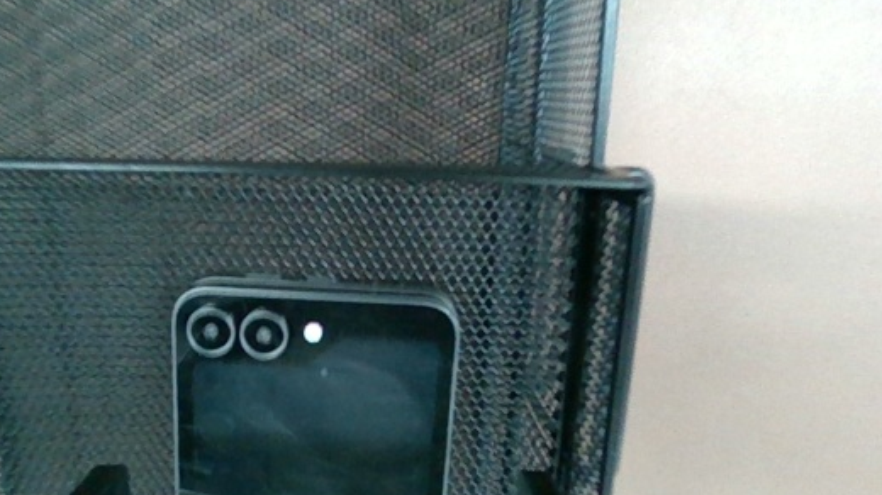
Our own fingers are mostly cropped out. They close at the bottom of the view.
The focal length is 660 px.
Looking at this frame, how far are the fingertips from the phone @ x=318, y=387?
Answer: ~25 millimeters
